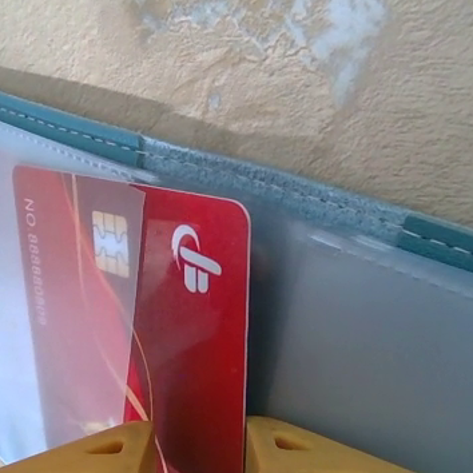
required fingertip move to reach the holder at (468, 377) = Right by 1.4 in, up by 1.0 in, back by 0.5 in.
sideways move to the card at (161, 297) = Left by 0.3 in.
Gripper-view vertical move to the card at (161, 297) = Up.
